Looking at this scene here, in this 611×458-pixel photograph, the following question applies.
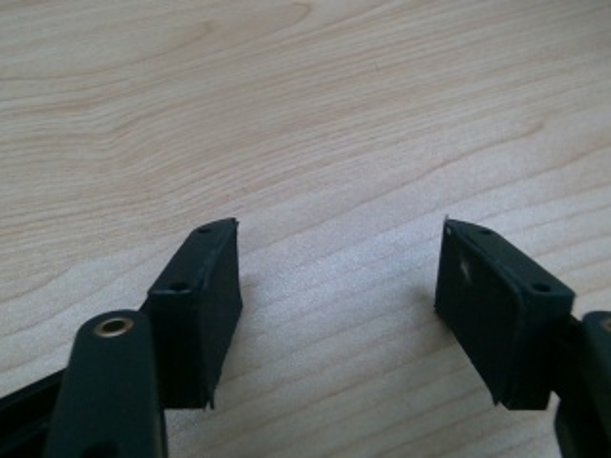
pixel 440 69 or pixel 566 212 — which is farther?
pixel 440 69

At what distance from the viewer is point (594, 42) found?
0.546 ft

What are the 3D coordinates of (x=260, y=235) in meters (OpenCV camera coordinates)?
(-0.013, 0.002, 0.118)

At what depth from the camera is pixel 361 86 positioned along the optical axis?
15.1 cm

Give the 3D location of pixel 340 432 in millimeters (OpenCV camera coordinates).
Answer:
(8, 46, 93)

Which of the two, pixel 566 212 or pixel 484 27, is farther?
pixel 484 27

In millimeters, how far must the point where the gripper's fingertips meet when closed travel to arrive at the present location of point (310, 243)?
8

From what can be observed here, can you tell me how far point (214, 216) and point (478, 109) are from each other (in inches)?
3.87

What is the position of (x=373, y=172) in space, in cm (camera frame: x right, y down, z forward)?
(2.1, -1.8, 13.1)

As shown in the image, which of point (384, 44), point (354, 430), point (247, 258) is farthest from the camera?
point (384, 44)

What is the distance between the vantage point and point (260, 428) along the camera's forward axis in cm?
9.3

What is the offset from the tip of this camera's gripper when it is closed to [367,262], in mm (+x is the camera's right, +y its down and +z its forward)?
(10, 2, 1)

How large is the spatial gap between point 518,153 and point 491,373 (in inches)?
3.43

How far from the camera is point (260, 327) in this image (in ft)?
0.344

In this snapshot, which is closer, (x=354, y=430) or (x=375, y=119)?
(x=354, y=430)

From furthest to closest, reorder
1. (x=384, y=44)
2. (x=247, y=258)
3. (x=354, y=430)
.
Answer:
(x=384, y=44)
(x=247, y=258)
(x=354, y=430)

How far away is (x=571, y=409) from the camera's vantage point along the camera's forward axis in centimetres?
6.4

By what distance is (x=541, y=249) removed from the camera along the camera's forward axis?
0.118m

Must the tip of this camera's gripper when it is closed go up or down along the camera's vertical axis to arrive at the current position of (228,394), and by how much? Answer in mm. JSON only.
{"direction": "down", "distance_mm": 31}

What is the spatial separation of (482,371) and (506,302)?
0.016 meters

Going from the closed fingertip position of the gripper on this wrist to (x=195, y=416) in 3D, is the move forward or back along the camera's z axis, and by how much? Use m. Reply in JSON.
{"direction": "back", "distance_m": 0.020}

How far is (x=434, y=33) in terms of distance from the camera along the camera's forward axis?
0.551 ft

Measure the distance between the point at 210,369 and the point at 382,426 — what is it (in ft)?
0.148

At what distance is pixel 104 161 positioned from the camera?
0.131 meters

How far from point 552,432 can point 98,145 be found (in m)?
0.150

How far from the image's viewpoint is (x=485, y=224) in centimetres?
12.2
